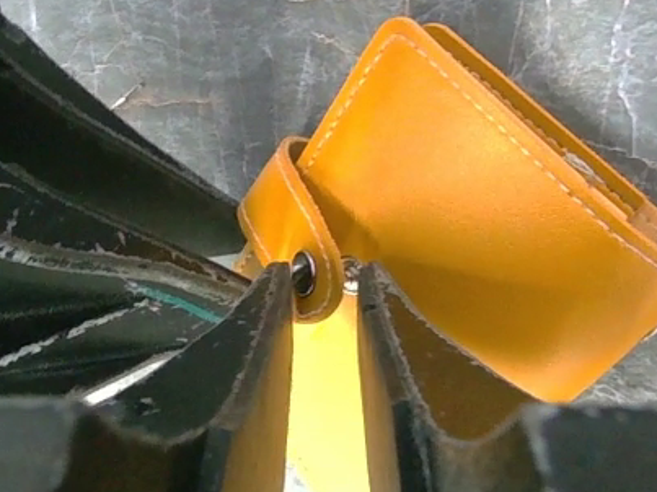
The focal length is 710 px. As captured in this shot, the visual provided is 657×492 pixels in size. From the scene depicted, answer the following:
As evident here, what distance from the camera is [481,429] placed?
0.234 feet

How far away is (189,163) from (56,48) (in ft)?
0.214

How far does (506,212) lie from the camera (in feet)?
0.422

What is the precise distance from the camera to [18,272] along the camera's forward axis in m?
0.129

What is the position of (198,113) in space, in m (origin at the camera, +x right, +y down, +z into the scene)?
(-0.036, -0.037, 0.192)

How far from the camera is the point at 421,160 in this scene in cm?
13.6

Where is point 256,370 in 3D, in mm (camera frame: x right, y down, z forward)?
(-9, 16, 90)

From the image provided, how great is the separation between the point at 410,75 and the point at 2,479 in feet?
0.371

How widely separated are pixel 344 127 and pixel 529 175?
40 millimetres

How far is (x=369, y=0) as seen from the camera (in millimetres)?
156

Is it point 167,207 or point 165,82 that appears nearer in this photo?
point 167,207

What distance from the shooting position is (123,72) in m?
0.205

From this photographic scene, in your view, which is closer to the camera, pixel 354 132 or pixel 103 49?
pixel 354 132

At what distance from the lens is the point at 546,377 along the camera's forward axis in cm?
13.5

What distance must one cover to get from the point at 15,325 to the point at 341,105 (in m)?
0.077

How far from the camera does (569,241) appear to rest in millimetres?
124

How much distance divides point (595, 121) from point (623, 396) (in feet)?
0.185

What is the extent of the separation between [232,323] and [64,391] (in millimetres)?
63

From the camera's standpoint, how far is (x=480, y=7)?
14.2 cm

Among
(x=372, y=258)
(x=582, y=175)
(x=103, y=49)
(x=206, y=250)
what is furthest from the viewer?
(x=103, y=49)

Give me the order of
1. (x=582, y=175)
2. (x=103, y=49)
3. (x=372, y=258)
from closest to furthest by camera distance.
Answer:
(x=582, y=175) → (x=372, y=258) → (x=103, y=49)

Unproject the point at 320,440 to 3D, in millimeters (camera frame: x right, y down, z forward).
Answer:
(-2, 47, 175)
